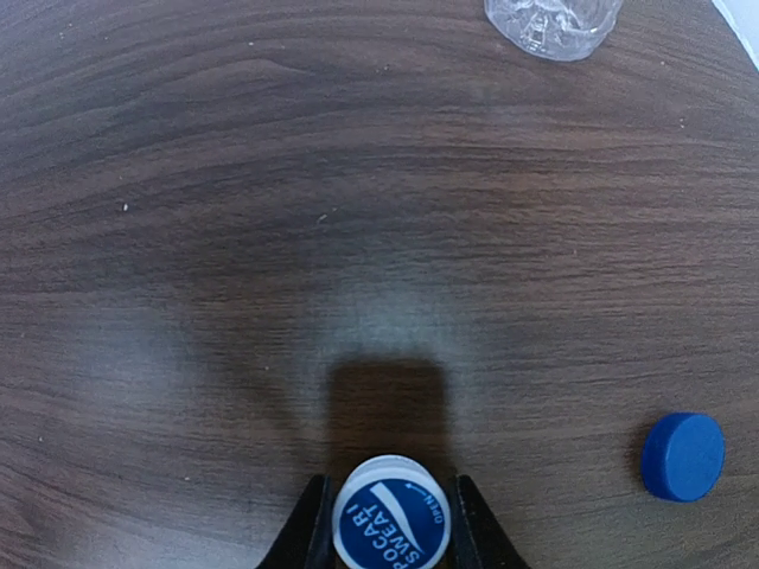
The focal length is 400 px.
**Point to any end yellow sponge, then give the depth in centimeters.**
The camera can't see the end yellow sponge from here.

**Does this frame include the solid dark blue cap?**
yes

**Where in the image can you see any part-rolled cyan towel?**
The camera can't see the part-rolled cyan towel from here.

